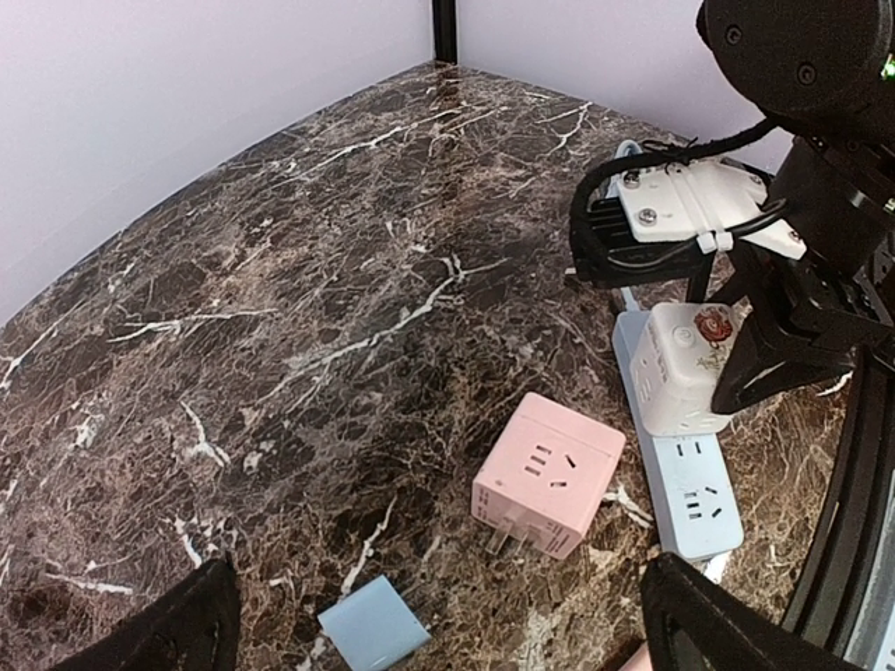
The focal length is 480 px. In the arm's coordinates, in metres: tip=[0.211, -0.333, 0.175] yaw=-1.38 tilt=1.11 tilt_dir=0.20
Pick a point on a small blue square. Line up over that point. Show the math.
Small blue square: pixel (374, 629)
Where the gripper would land: (454, 640)
Offset right in the image ≈ -0.039 m
Offset up in the image ≈ 0.002 m
Image right, in the arm's axes = (cos(yaw), sin(yaw)) = (cos(-1.38), sin(-1.38)) = (0.190, -0.982)
Image up, in the arm's axes = (-sin(yaw), cos(yaw)) = (0.982, 0.190)
Move = offset right · image right + offset up · image up = -0.039 · (0.190, -0.982) + 0.002 · (0.982, 0.190) = (-0.005, 0.039) m
Target = tip + move = (0.211, -0.333) + (-0.005, 0.039) = (0.206, -0.294) m
Distance to move = √((-0.005)² + 0.039²) = 0.039 m
Lined up before the move (within 0.02 m)? 0.039 ≥ 0.02, so no
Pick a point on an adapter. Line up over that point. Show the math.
Adapter: pixel (681, 368)
Where the gripper would land: (454, 640)
Offset right in the image ≈ 0.118 m
Offset up in the image ≈ 0.110 m
Image right, in the arm's axes = (cos(yaw), sin(yaw)) = (cos(-1.38), sin(-1.38)) = (0.190, -0.982)
Image up, in the arm's axes = (-sin(yaw), cos(yaw)) = (0.982, 0.190)
Move = offset right · image right + offset up · image up = 0.118 · (0.190, -0.982) + 0.110 · (0.982, 0.190) = (0.130, -0.095) m
Target = tip + move = (0.211, -0.333) + (0.130, -0.095) = (0.341, -0.428) m
Distance to move = √(0.130² + (-0.095)²) = 0.161 m
Lined up before the move (within 0.02 m)? 0.161 ≥ 0.02, so no
